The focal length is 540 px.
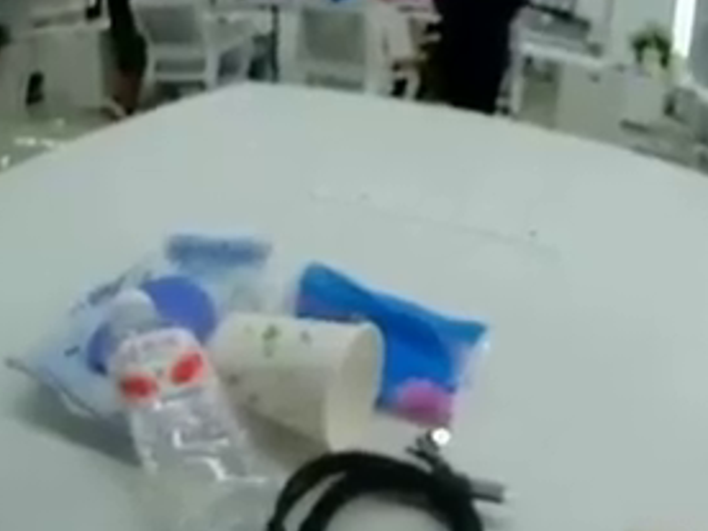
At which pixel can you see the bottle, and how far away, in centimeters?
(188,437), 23.3 centimeters

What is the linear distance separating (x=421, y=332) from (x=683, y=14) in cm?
596.7

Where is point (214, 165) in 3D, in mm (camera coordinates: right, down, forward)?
(-182, -135, 696)

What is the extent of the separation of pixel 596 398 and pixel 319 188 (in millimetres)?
405

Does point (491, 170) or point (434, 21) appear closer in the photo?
point (491, 170)

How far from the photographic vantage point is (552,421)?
323 millimetres

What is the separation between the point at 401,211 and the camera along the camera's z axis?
1.953 feet

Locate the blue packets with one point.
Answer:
(393, 321)

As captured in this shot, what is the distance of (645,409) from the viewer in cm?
33.7

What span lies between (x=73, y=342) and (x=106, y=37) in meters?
4.225

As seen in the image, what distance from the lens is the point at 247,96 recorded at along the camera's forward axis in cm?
110.3

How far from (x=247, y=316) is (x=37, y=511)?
16.3cm

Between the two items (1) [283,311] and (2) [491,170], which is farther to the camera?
(2) [491,170]

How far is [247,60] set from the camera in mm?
3333

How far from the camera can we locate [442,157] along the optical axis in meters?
0.793

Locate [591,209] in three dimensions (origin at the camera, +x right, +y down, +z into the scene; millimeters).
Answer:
(315, -78, 672)

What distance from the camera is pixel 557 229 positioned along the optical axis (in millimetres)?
597

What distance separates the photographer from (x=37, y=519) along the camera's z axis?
22.1 cm
